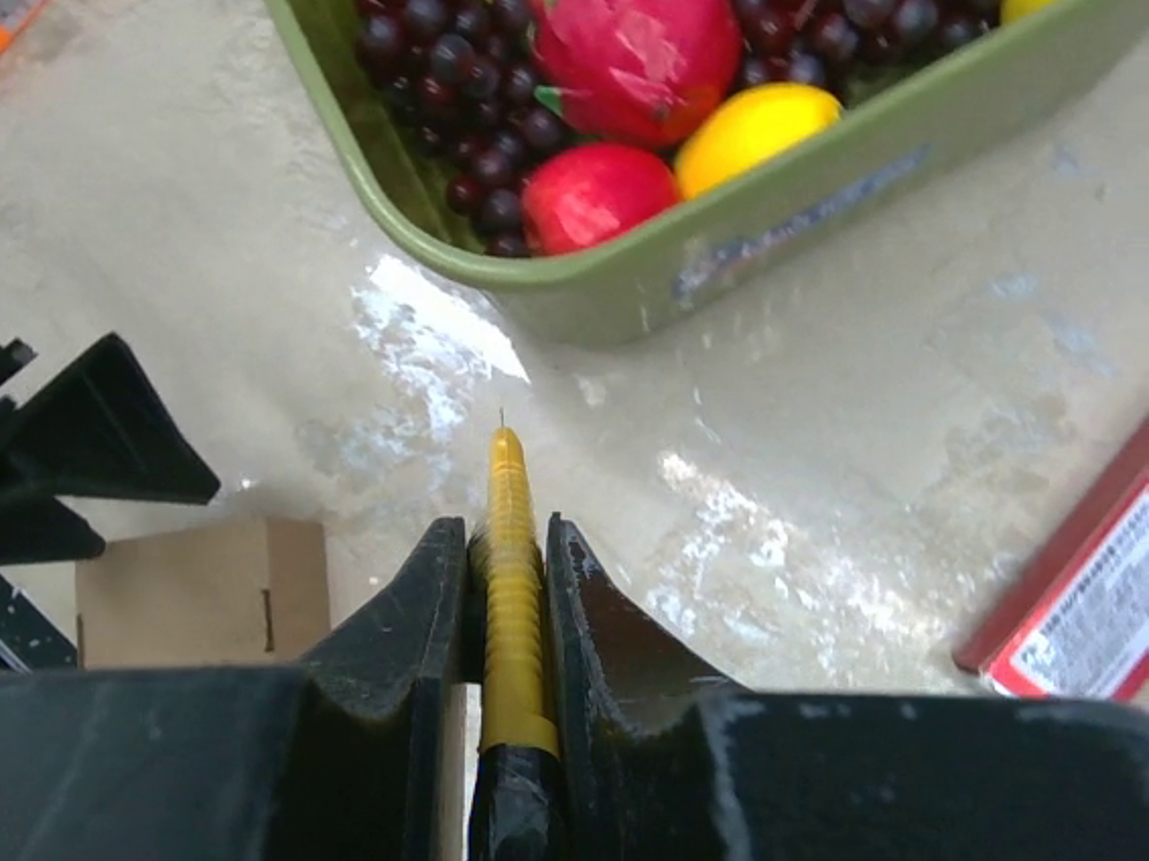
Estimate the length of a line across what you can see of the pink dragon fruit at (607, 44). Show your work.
True span ≈ 9.4 cm
Endpoints: (534, 44), (739, 44)
Span in the image = 739 - 534 = 205 px
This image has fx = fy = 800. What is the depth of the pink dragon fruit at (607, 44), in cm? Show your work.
Distance = focal length × true span / span in the image = 800 × 9.4 / 205 = 36.7 cm
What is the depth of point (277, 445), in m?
0.466
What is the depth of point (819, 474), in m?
0.396
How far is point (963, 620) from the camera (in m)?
0.371
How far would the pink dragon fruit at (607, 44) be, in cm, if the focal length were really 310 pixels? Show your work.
Distance = focal length × true span / span in the image = 310 × 9.4 / 205 = 14.2 cm
